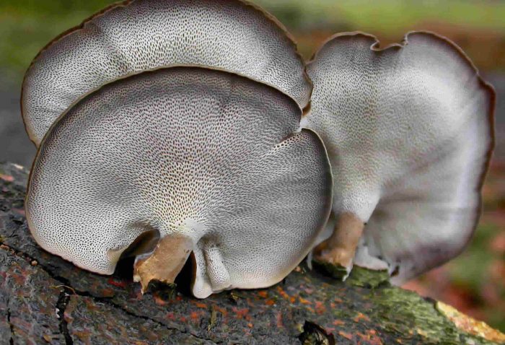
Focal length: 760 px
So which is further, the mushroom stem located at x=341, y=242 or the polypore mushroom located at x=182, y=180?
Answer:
The mushroom stem.
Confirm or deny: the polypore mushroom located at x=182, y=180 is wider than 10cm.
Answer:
No.
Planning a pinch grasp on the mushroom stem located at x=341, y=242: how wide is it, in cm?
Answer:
0.7cm.
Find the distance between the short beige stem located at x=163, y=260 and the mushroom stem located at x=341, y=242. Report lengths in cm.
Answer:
4.5cm.
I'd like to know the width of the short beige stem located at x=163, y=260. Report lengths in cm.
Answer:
0.7cm.
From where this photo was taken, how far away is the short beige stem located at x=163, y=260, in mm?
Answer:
145mm.
